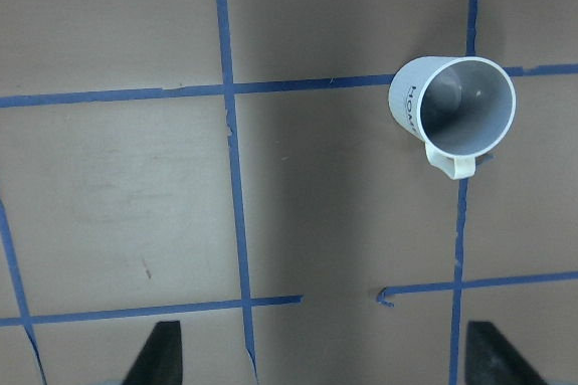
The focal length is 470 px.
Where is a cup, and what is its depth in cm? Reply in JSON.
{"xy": [454, 103], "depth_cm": 46.5}
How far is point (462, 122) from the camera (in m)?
0.443
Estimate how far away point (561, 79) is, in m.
0.474
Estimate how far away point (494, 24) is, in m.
0.455
